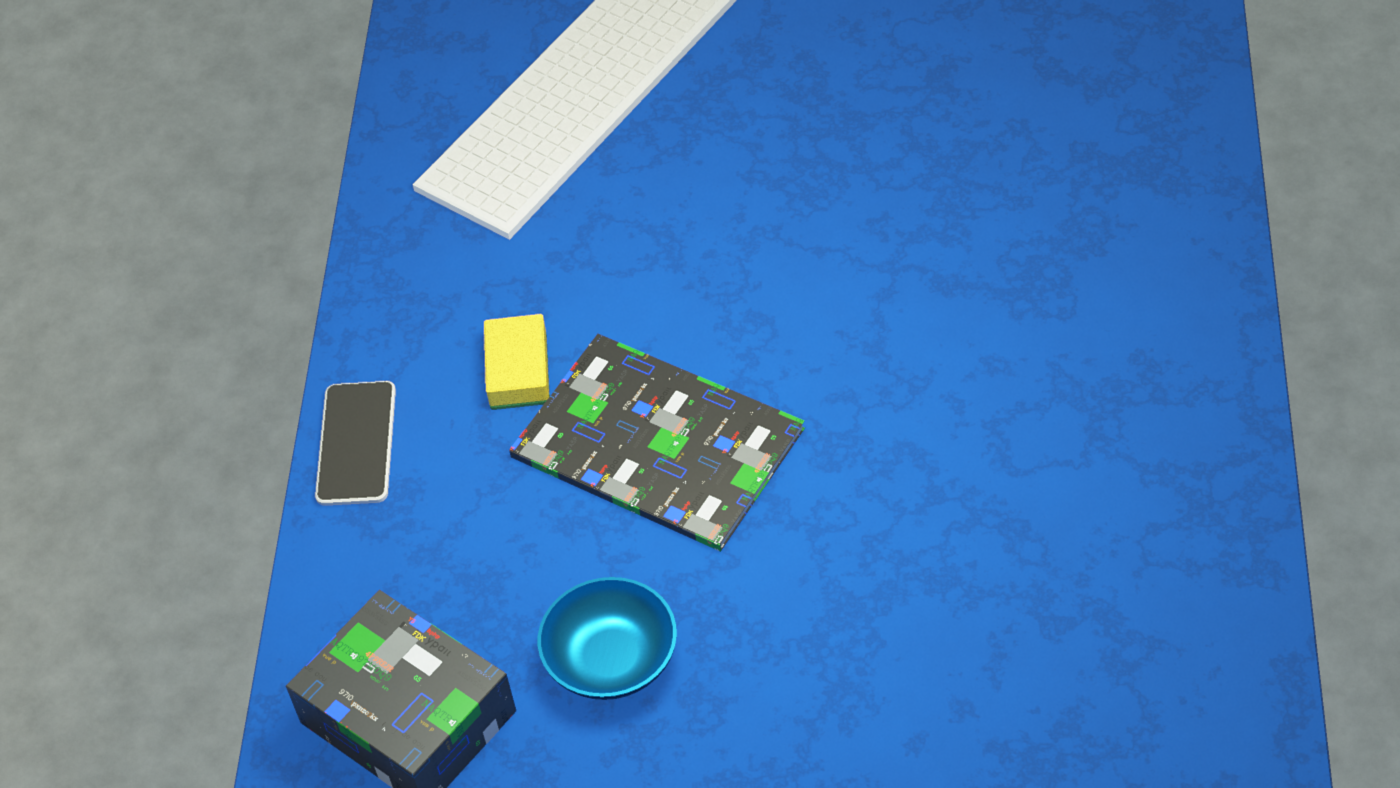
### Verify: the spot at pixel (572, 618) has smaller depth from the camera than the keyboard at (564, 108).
Yes

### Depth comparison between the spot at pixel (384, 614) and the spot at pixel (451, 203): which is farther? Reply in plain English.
That's the spot at pixel (451, 203).

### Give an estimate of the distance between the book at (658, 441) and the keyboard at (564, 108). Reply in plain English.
About 0.46 m, straight-line.

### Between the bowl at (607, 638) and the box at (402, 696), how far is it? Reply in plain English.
Around 0.21 m, point to point.

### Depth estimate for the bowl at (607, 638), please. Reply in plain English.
2.38 m.

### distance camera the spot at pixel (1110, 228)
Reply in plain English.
Close to 2.64 m.

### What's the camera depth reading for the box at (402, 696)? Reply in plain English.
Roughly 2.29 m from the viewpoint.

